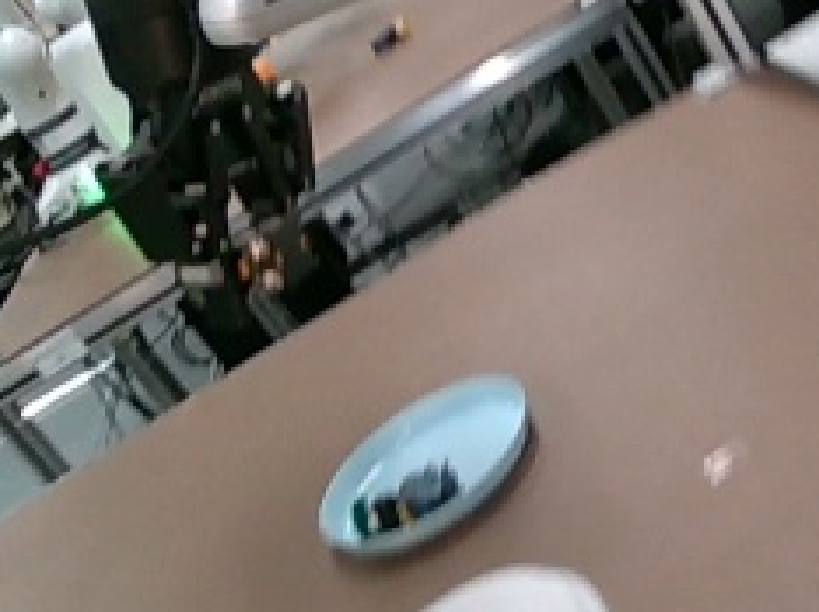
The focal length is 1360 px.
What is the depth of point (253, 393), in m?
1.409
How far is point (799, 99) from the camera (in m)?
1.335
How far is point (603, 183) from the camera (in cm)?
141.6
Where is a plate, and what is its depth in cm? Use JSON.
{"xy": [470, 424], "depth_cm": 107.3}
